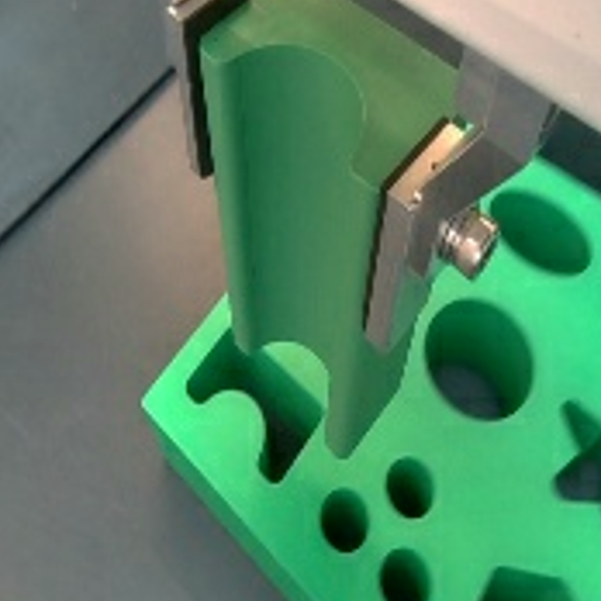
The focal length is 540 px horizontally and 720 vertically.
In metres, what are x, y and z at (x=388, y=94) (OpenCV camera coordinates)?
(0.019, -0.033, 0.120)

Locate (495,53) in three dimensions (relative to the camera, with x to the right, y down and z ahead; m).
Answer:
(0.026, -0.025, 0.076)

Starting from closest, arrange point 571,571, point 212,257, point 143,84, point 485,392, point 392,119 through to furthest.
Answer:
point 392,119 < point 571,571 < point 485,392 < point 212,257 < point 143,84

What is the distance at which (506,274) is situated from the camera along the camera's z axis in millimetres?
286

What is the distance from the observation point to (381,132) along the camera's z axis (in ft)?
0.377

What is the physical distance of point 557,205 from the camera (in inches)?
12.08

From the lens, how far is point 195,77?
0.445ft

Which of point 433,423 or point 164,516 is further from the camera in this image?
point 164,516

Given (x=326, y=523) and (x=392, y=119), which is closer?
(x=392, y=119)

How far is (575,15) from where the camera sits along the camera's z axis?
0.222 ft

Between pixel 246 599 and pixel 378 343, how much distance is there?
0.562 feet

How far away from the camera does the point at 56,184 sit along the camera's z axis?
0.387 m

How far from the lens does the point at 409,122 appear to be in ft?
0.379

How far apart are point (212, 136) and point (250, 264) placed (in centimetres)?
3.7

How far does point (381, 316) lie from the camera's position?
12.8cm

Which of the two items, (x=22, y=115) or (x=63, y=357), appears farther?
(x=22, y=115)

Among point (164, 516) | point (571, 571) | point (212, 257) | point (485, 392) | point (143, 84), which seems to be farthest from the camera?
point (143, 84)

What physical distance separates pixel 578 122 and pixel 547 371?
0.490 ft

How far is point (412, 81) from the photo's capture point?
0.398 feet

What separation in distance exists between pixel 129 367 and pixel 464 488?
197mm

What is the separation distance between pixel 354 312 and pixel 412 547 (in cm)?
11.9

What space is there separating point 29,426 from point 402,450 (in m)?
0.214

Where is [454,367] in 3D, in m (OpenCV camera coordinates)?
(0.088, 0.029, 0.313)
